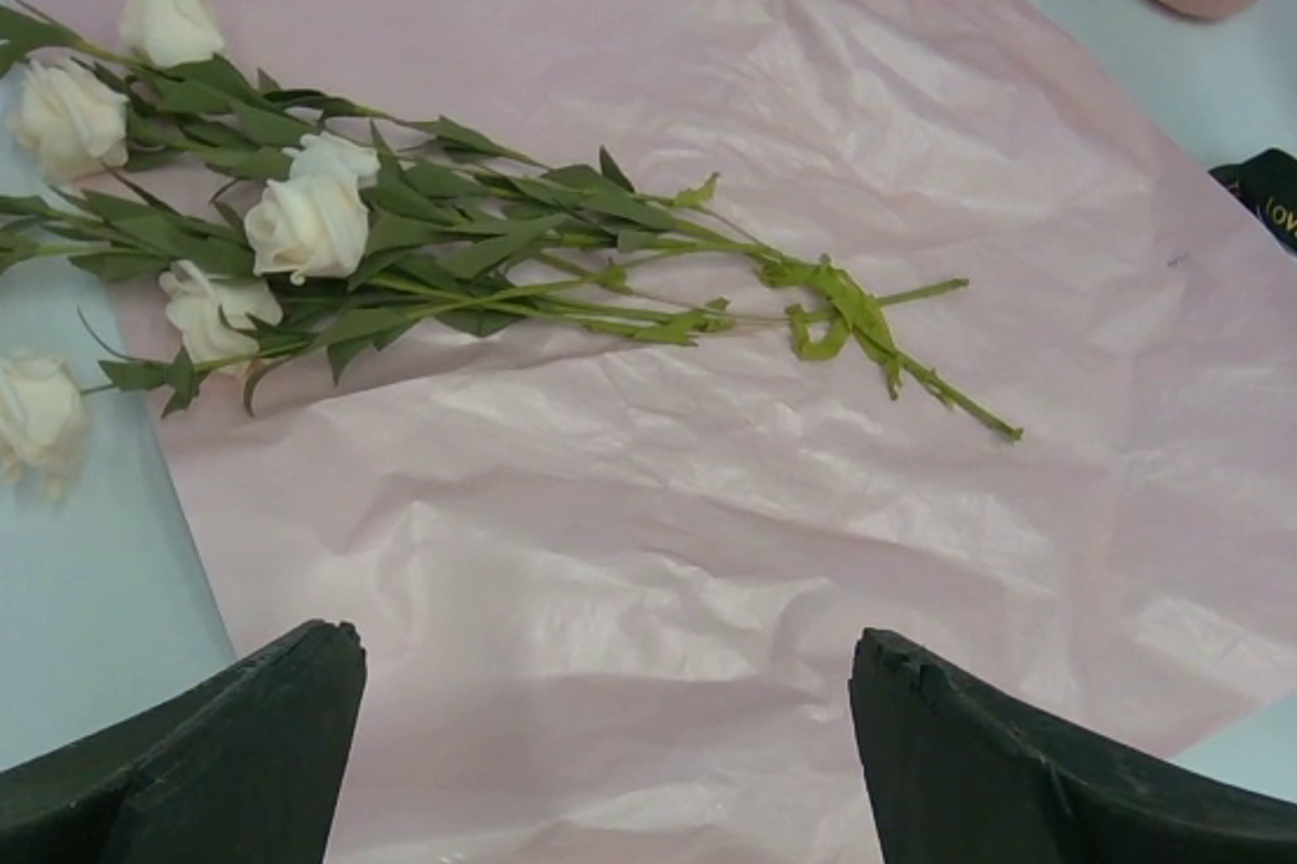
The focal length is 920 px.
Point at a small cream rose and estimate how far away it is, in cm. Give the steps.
Location: (169, 26)
Edge pixels: (120, 24), (216, 24)
Span in the image = 216 - 120 = 96 px
Physical span ≈ 3.6 cm
Depth = focal length * physical span / span in the image = 920 * 3.6 / 96 = 34.5 cm
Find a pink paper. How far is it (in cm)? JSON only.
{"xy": [607, 558], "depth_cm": 36.6}
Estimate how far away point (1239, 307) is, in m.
0.476
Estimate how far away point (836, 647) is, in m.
0.375
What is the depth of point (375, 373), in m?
0.370
